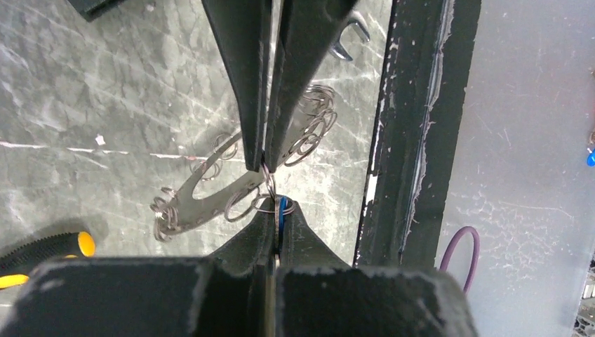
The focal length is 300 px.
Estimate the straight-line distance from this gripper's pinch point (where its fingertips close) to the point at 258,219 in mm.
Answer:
37

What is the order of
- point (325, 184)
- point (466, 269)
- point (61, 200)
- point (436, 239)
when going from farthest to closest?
point (466, 269) > point (436, 239) > point (325, 184) > point (61, 200)

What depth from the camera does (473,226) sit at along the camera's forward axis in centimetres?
41.0

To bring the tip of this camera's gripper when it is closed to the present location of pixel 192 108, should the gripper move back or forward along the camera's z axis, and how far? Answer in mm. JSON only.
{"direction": "forward", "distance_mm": 111}

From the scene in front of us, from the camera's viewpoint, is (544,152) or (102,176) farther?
(544,152)

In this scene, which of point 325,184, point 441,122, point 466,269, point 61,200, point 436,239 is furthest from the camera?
point 466,269

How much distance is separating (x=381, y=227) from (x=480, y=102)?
20.1 centimetres

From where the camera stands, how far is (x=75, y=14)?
22.0cm

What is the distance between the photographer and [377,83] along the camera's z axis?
321 mm

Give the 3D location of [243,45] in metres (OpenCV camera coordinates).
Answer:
(-0.015, -0.035, 0.084)

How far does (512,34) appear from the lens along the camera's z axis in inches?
14.76

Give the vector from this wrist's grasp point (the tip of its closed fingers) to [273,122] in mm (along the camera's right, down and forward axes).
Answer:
(-2, -34, -42)

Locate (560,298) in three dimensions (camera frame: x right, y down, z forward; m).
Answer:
(0.464, 0.224, 0.527)

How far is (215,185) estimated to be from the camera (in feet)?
0.914

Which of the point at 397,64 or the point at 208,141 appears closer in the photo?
the point at 208,141

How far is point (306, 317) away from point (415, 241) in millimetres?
380

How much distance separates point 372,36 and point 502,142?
24.0cm

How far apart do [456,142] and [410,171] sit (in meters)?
0.075

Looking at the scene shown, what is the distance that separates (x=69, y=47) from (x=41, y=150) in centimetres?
8.0

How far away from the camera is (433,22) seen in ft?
1.086

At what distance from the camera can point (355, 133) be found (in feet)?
1.059

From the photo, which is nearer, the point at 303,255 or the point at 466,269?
the point at 303,255

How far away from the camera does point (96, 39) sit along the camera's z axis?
227 mm

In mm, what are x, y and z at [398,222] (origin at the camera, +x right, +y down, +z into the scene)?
(121, 62, 362)

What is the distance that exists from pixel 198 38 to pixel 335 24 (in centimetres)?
20.8

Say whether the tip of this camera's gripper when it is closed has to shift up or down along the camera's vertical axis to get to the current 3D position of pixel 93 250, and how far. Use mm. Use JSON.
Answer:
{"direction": "down", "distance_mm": 46}

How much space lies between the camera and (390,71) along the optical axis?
0.324m
